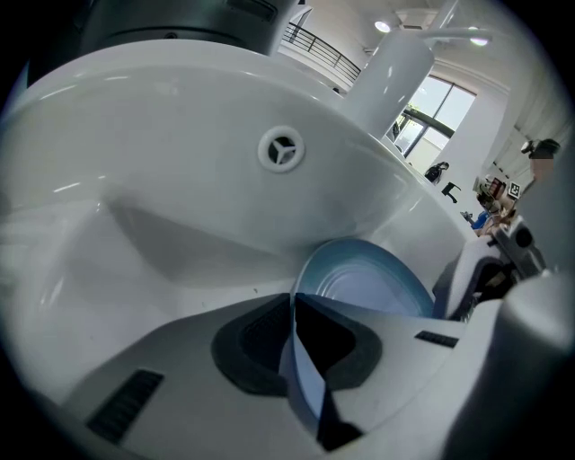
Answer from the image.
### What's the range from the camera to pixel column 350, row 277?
0.155 m.

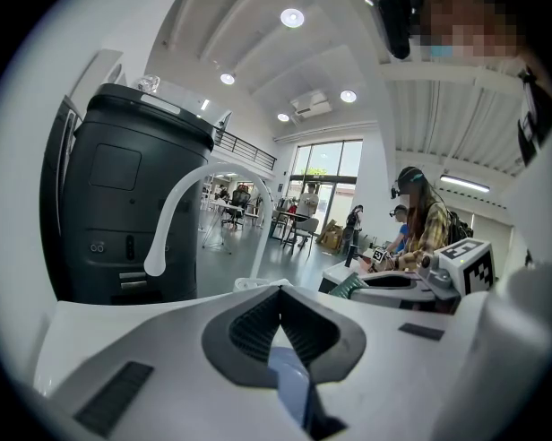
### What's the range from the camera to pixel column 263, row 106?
5.000 m.

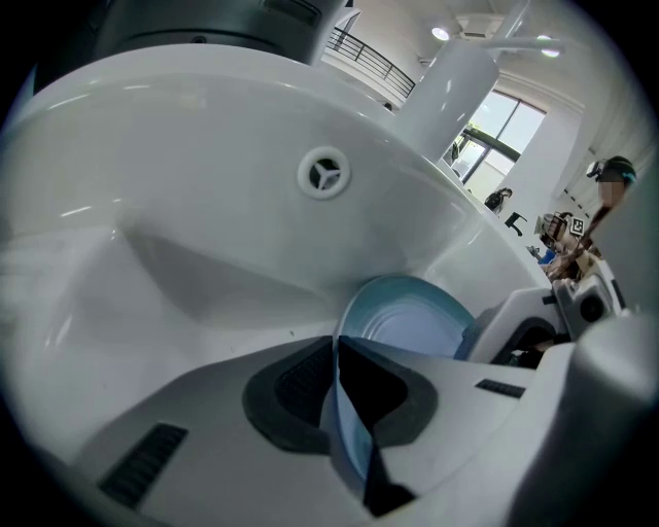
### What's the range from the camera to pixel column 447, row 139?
0.089 m.

